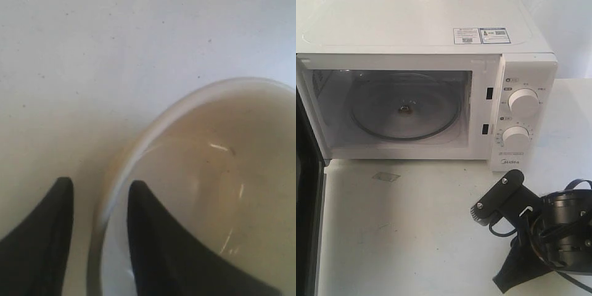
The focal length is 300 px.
What's the spacing between the jaw tips and the bowl near column 219, row 185? Roughly is fine. Tell me briefly.
approx 7 centimetres

